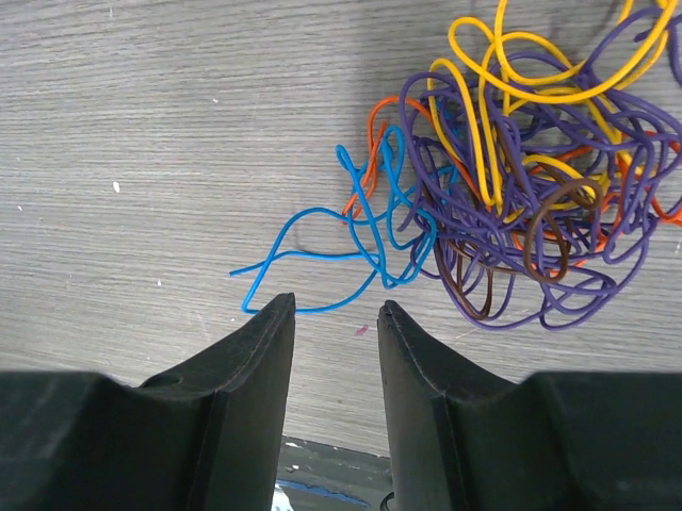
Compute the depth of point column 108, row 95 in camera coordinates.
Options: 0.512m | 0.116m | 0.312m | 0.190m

0.190m

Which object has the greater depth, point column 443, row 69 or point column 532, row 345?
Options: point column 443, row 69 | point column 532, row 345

point column 532, row 345

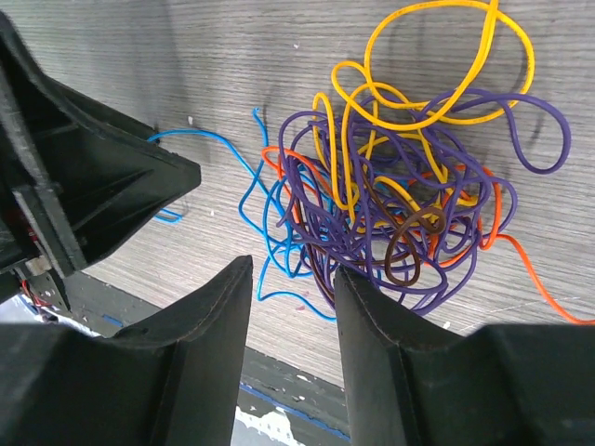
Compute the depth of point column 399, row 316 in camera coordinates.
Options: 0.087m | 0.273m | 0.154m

0.087m

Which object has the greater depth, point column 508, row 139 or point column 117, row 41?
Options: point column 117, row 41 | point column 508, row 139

point column 117, row 41

